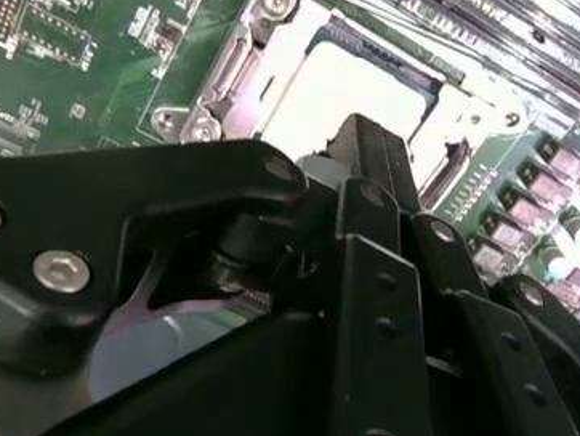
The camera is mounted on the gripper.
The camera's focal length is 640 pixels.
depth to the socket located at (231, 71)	188 millimeters
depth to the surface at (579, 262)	222 millimeters
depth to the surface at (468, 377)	88 millimeters
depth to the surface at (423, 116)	190 millimeters
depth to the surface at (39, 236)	75 millimeters
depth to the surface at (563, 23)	180 millimeters
